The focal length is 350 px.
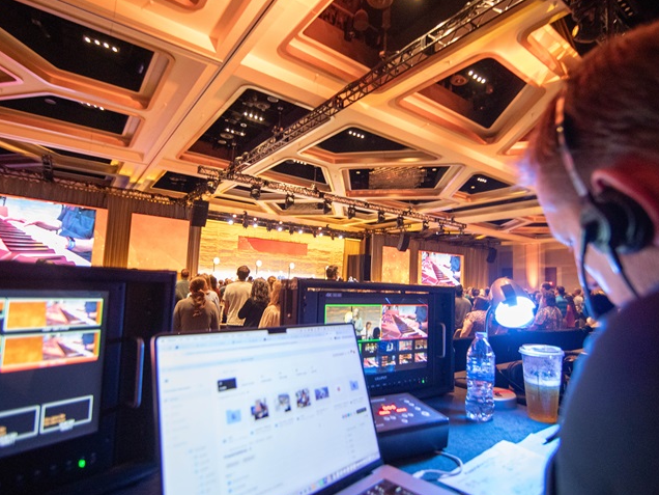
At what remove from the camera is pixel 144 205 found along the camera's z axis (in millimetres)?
8181

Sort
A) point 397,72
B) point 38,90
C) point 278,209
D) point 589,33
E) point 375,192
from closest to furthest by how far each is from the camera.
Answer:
1. point 589,33
2. point 397,72
3. point 38,90
4. point 375,192
5. point 278,209

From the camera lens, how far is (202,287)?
12.2ft

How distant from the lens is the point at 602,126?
0.45 meters

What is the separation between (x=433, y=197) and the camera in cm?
781

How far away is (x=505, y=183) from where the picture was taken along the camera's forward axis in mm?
6851

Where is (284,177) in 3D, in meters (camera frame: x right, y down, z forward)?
(-0.88, -1.39, 7.23)

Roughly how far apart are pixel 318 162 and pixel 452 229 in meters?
6.15

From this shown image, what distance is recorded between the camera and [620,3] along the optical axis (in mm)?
2960

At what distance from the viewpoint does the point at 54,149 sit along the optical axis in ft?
20.7

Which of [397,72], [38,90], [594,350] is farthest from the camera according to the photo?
[38,90]

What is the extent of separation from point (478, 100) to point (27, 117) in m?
6.18

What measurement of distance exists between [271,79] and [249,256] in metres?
6.92

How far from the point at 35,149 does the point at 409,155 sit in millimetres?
6284

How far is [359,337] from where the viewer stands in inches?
46.3

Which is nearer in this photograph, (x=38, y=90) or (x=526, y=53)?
(x=526, y=53)

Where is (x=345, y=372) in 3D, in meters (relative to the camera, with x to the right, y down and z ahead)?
(0.04, 0.30, 0.85)

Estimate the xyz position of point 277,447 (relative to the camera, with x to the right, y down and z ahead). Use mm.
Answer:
(-94, 369, 650)

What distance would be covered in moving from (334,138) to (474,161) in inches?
89.3

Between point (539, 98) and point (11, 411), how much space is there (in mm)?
5255

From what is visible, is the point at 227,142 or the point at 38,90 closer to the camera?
the point at 38,90

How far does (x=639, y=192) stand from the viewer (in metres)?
0.42

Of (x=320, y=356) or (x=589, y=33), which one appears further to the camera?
(x=589, y=33)
